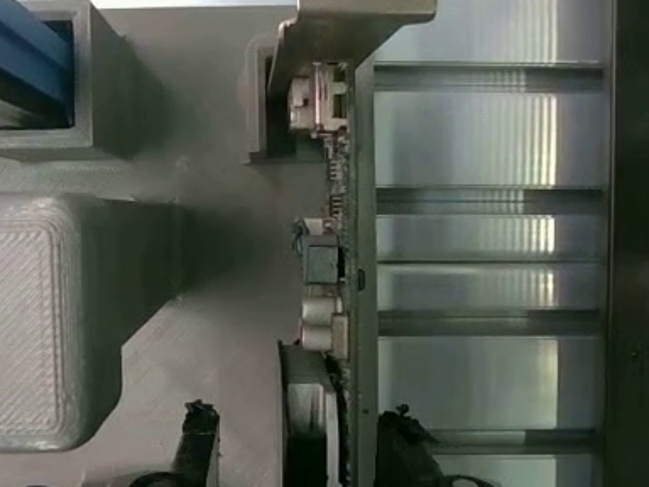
1. farther from camera: point (110, 176) than point (328, 131)? Reply YES or NO.
YES.
2. how far point (619, 445) from point (531, 447)
2.7 cm.
3. What is the distance between the camera and point (484, 305)?
22.3 cm.
4. From the camera, how far is point (524, 306)?
22.4 cm.
5. Roughly how far is point (609, 430) from point (484, 305) in the actual scene?
5.3 cm.
6. Where along the depth axis is point (619, 445), counting from the camera?
21.4 cm.
7. Estimate depth: point (531, 447).
22.7 cm.
8. What distance separates point (609, 430) from the camera?
21.4 cm.
